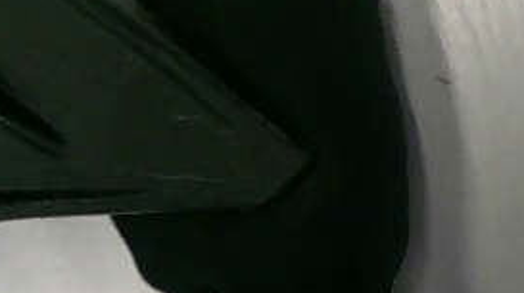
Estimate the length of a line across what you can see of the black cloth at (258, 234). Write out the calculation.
Real span ≈ 5.3 cm
Edge pixels: (117, 220), (404, 250)
Apparent span = √((404 - 117)² + (250 - 220)²) = 289 px
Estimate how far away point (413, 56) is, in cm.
14.2
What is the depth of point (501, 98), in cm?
13.8
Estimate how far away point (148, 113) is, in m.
0.111
